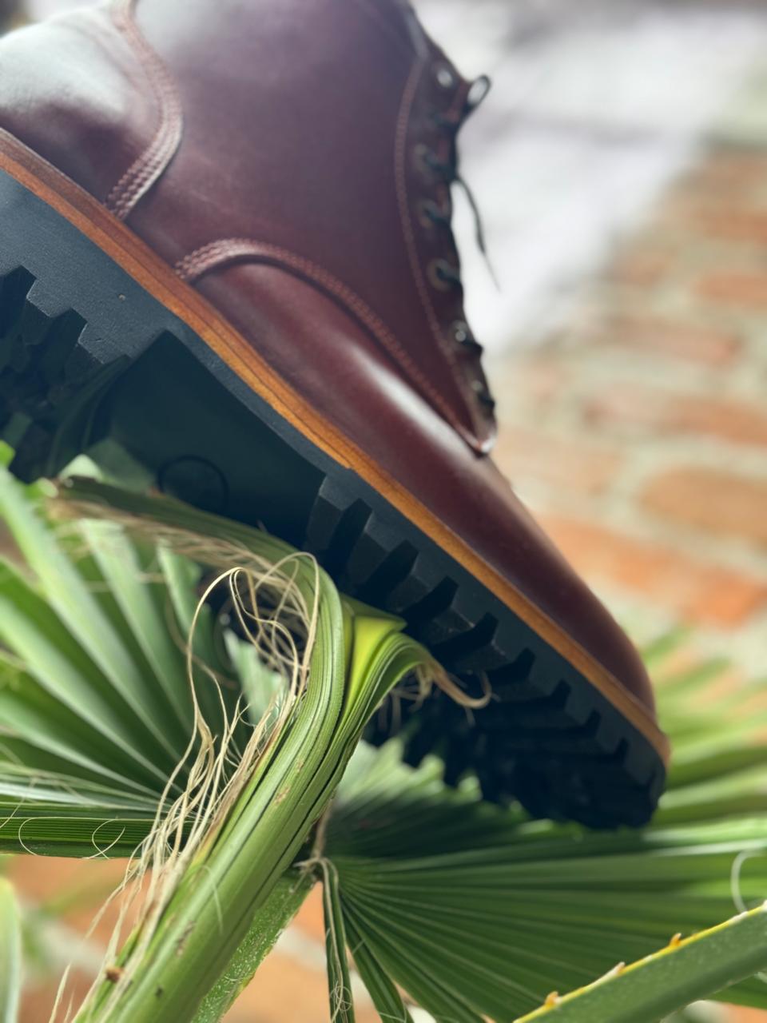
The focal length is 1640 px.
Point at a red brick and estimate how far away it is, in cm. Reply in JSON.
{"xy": [671, 339], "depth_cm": 216.2}
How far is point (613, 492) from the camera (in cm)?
199.7
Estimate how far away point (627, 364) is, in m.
2.170
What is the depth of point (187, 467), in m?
1.092
